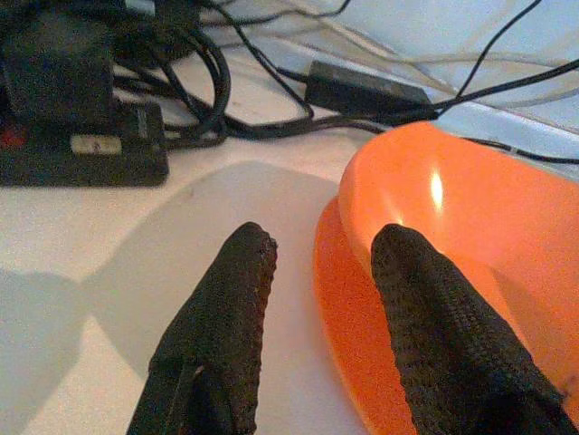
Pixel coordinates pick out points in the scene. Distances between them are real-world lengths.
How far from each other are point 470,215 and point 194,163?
0.181 metres

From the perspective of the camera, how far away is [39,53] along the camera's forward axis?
0.165m

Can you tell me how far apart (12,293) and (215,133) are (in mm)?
165

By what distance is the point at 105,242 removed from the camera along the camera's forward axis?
18.0 centimetres

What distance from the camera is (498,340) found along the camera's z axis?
2.38 inches

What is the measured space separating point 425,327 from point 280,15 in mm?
396

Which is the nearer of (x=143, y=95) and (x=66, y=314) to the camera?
(x=66, y=314)

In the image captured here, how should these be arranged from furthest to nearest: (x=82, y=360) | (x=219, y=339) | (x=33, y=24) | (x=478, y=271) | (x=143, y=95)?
(x=143, y=95) > (x=478, y=271) > (x=33, y=24) > (x=82, y=360) > (x=219, y=339)

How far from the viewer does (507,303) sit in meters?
0.214

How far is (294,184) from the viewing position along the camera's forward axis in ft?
0.850

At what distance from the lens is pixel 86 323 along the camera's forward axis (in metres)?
0.149

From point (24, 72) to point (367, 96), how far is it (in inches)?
11.39

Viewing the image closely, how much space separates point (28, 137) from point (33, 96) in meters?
0.021

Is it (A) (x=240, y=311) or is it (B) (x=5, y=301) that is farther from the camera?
(B) (x=5, y=301)

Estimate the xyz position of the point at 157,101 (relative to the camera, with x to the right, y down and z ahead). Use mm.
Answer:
(-105, -94, 280)

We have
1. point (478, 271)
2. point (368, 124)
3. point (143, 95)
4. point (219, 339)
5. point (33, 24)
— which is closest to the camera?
point (219, 339)

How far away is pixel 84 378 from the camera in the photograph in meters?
0.134

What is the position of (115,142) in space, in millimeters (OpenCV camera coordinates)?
(-98, -44, 199)

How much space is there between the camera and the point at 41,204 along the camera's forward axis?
0.187 meters

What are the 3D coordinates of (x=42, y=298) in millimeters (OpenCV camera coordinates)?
(-105, 32, 152)

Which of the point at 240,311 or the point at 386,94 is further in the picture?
the point at 386,94

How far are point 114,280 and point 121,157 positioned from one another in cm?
7.0

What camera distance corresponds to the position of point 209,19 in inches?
14.84
